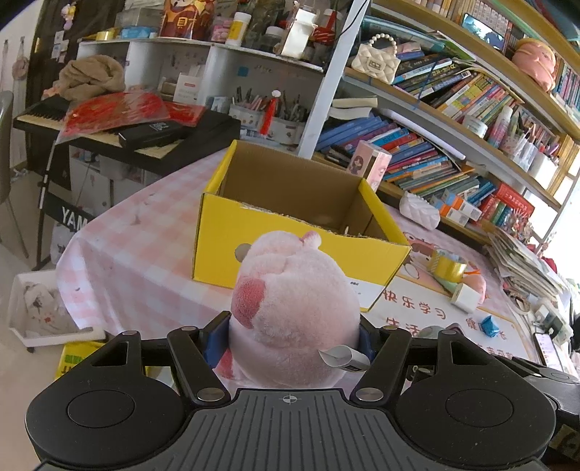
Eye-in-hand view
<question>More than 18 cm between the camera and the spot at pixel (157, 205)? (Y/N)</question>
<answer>Y</answer>
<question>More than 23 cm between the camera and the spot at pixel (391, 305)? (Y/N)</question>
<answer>Y</answer>
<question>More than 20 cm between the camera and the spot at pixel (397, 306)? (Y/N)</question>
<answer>Y</answer>
